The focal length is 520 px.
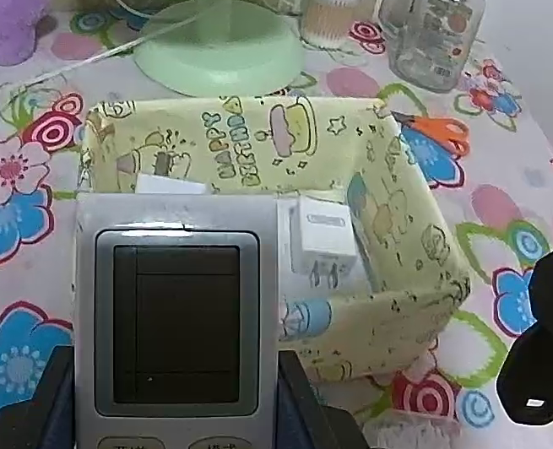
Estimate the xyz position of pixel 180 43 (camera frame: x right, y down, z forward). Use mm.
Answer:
(-89, -178, 481)

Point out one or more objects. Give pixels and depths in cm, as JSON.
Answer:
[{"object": "grey remote control", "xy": [174, 396], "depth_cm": 10.3}, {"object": "box", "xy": [409, 219], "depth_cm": 30.6}]

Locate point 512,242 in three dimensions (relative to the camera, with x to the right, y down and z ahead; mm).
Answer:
(206, 15, 415)

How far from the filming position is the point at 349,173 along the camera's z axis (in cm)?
37.7

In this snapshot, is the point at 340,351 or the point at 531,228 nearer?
the point at 340,351

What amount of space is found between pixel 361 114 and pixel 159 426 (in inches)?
11.09

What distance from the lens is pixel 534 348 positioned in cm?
12.7

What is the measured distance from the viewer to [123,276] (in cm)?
10.4

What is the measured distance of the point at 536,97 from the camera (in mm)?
750

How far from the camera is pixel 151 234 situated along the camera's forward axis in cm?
10.7

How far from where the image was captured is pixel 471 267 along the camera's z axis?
390 millimetres

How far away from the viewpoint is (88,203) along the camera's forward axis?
4.10 inches

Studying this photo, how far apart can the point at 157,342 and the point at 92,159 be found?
0.197 m

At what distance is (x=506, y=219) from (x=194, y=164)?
0.277 meters

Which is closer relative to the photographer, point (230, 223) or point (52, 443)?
point (52, 443)

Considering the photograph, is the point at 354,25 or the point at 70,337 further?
the point at 354,25

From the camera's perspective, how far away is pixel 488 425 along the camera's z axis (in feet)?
1.019
